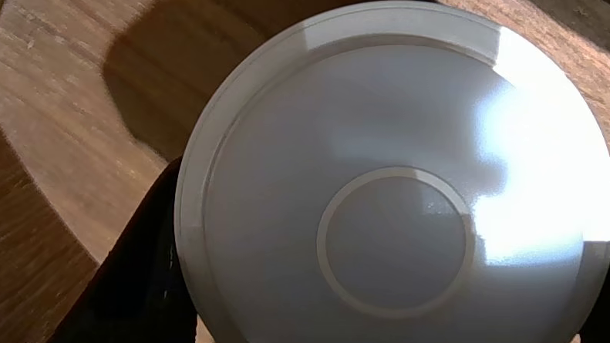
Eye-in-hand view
Which one is deeper in the image, the surface at (46,253) or the surface at (382,120)?
A: the surface at (382,120)
B: the surface at (46,253)

B

Quick one: depth of the surface at (167,95)?
A: 34.9 centimetres
B: 15.9 centimetres
C: 7.2 centimetres
D: 3.3 centimetres

B

Let me check the distance from the surface at (46,253) to the surface at (449,52).
A: 11.0 centimetres
B: 16.3 centimetres

B

Which is nearer to the camera, would you say: the surface at (581,60) or the surface at (594,204)?
A: the surface at (594,204)
B: the surface at (581,60)

A

Depth estimate for the surface at (449,52), please.
A: 31.4 centimetres
B: 7.2 centimetres
C: 11.8 centimetres
D: 19.2 centimetres

B

